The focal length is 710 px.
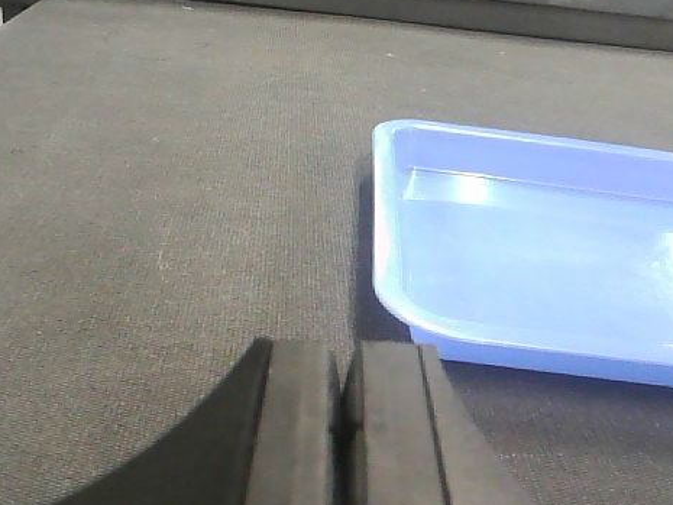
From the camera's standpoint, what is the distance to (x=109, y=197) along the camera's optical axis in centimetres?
44.6

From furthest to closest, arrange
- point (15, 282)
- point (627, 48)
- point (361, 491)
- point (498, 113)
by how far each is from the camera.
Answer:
point (627, 48)
point (498, 113)
point (15, 282)
point (361, 491)

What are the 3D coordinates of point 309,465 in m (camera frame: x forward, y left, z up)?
(0.081, 0.003, -0.024)

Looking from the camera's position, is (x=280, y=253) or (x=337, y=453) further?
(x=280, y=253)

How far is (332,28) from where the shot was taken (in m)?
0.851

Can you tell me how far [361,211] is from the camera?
1.514ft

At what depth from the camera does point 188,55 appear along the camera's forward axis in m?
0.713

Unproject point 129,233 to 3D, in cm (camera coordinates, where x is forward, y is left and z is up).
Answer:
(41.1, 11.9, 1.1)

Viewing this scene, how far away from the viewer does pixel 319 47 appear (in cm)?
78.5

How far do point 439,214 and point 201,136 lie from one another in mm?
198

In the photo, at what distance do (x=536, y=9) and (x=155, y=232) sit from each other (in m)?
0.684

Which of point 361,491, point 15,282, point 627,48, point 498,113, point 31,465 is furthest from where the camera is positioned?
point 627,48

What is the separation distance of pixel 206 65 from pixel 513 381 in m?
0.481

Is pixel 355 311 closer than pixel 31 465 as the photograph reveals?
No

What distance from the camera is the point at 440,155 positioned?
1.711 feet

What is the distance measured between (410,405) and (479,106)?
62.6 cm

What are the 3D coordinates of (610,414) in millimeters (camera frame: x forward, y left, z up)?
(324, -122, -72)

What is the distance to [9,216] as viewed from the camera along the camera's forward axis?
412 millimetres

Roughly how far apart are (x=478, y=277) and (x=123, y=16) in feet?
1.892

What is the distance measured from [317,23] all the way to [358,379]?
819 mm

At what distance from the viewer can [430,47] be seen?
83.4 cm

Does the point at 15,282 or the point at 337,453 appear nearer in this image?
the point at 337,453

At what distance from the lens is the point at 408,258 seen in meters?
0.421
